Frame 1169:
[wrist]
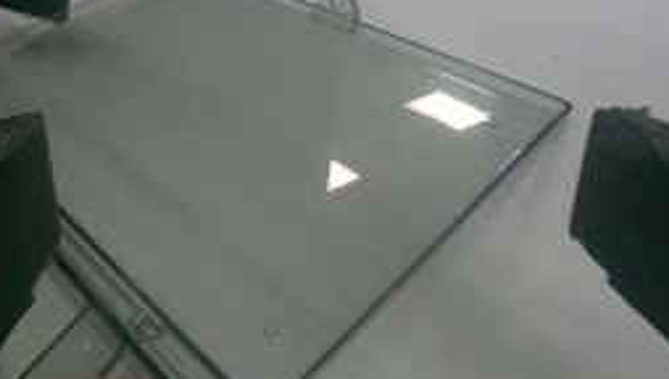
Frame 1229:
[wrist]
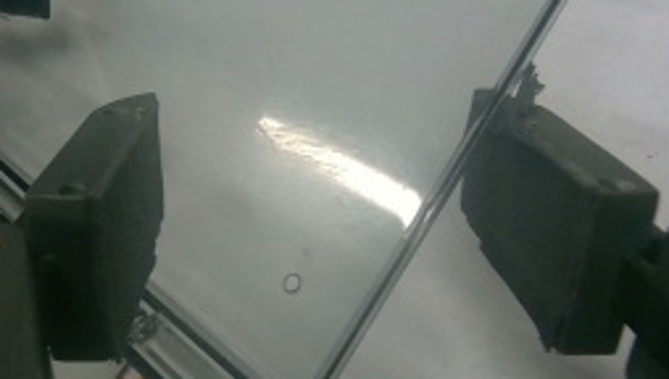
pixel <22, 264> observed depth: 6.0 cm
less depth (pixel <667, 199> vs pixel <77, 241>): pixel <77, 241>
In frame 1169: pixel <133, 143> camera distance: 20.6 cm
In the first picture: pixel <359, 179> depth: 17.8 cm
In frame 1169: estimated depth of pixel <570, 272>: 15.1 cm
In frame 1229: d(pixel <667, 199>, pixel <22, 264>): 11.1 cm
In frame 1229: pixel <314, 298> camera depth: 13.1 cm
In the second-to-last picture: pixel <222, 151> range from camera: 19.5 cm
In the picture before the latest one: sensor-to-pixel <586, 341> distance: 14.3 cm
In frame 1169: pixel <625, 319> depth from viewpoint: 14.3 cm
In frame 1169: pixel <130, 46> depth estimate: 23.8 cm
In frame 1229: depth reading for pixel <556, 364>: 11.1 cm
